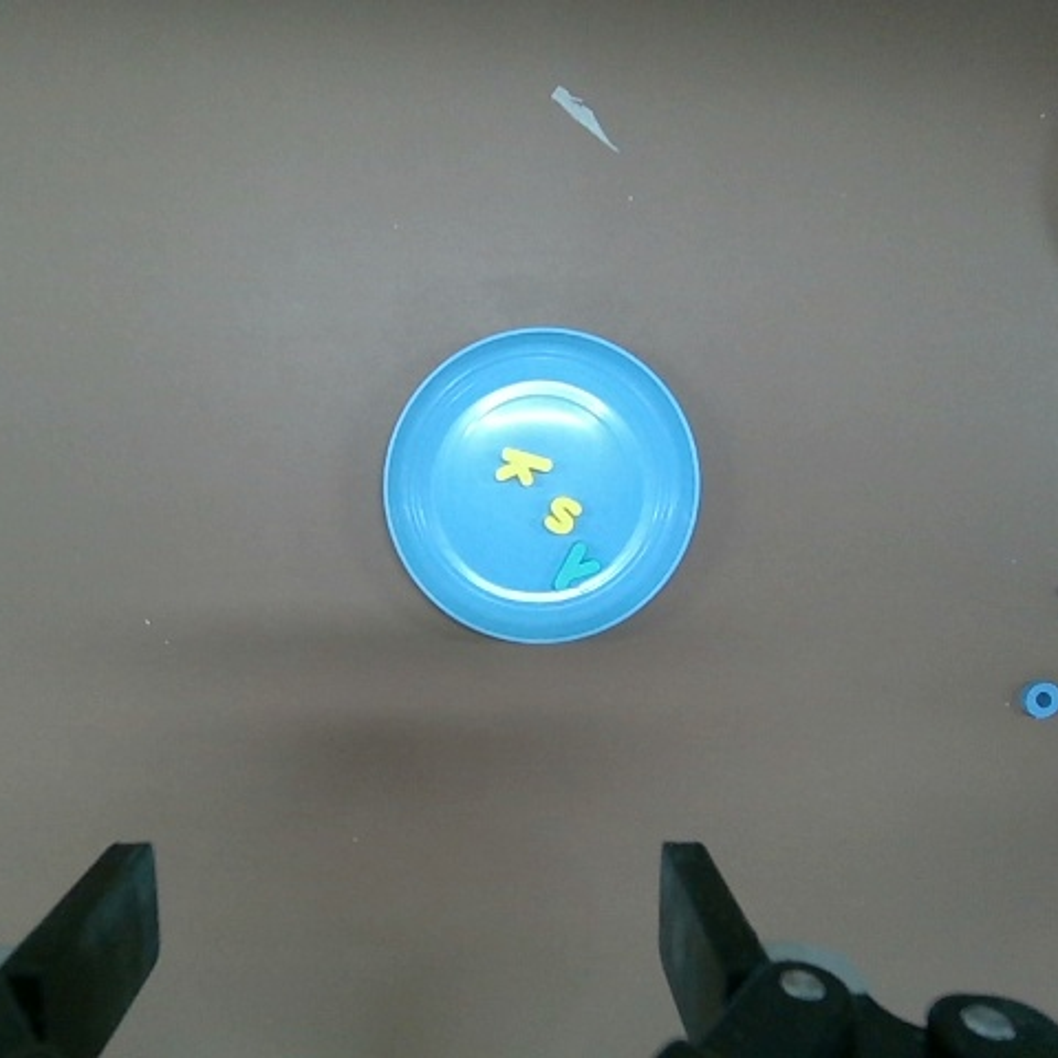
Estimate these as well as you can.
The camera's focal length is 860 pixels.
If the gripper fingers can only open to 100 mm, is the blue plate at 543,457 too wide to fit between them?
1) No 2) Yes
2
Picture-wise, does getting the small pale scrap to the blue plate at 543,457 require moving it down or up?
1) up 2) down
2
